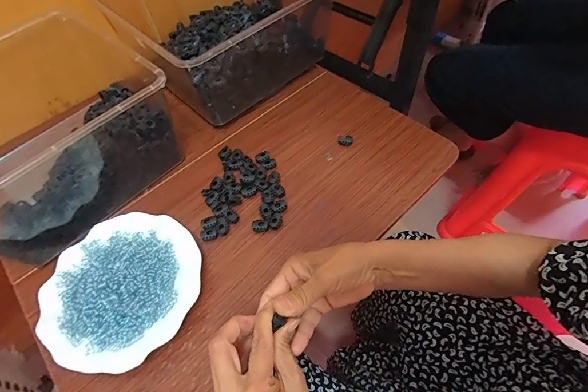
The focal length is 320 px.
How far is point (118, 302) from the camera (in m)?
0.37
